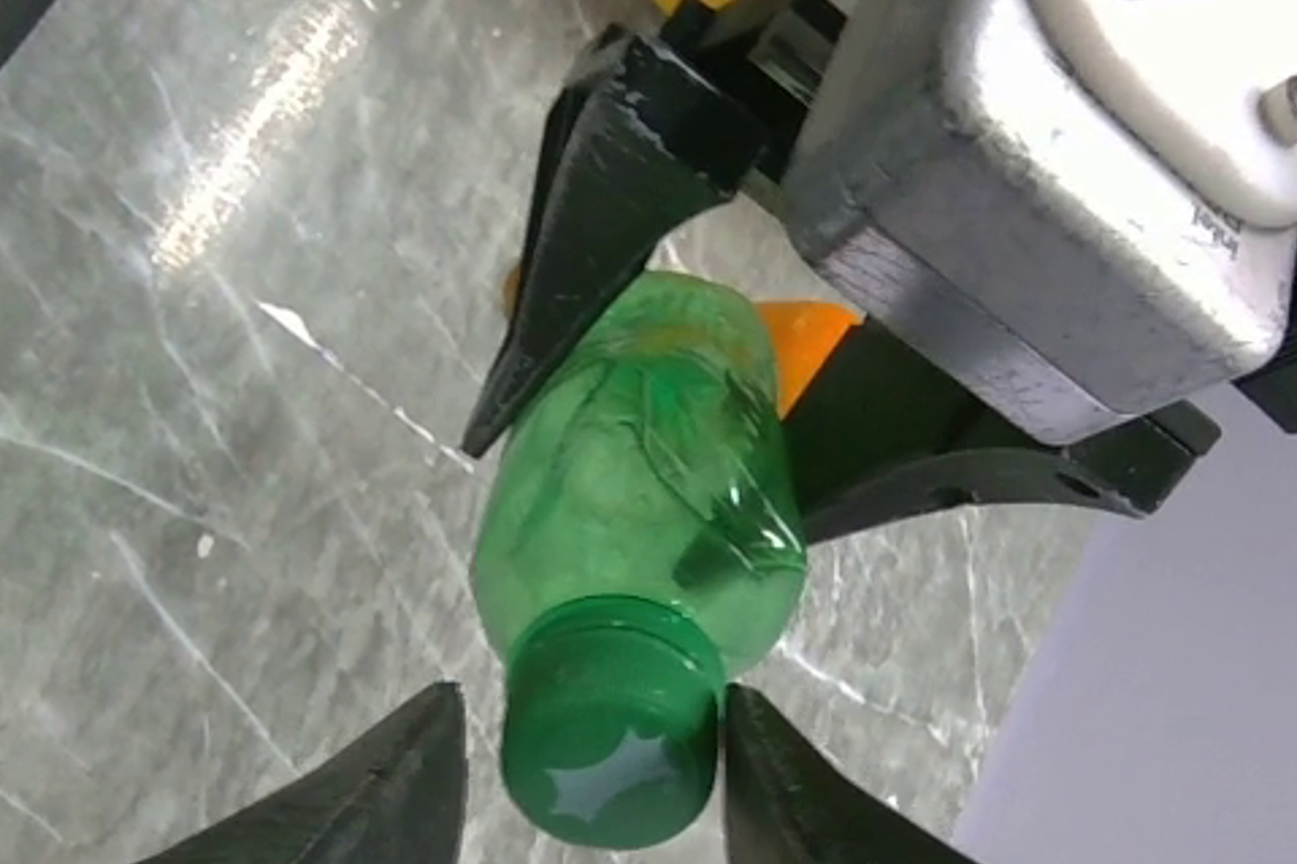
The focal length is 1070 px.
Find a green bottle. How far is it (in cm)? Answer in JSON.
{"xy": [640, 559], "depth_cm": 17.1}
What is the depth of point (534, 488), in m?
0.183
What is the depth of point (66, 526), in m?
0.356
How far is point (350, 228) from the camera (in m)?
0.401
